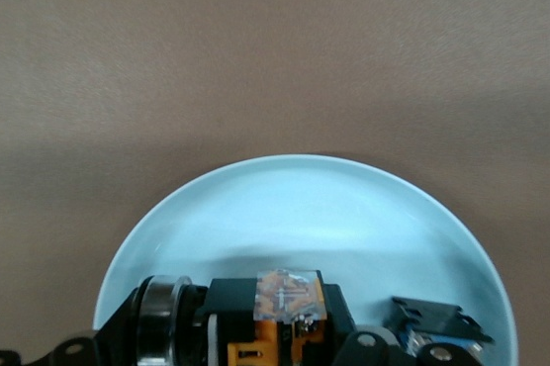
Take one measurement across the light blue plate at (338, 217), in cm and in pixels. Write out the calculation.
Physical size ≈ 15.4 cm
Edge pixels: (133, 230), (503, 285)
Size in the image = √((503 − 133)² + (285 − 230)²) = 374 px
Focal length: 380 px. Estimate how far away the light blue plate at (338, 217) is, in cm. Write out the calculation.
Distance from the camera = focal length × physical size / size in the image = 380 × 15.4 / 374 = 15.6 cm
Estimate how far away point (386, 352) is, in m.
0.107
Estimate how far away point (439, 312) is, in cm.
16.6
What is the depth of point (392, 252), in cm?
17.2
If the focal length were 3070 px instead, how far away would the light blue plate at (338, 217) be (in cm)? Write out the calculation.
Distance from the camera = focal length × physical size / size in the image = 3070 × 15.4 / 374 = 126.4 cm
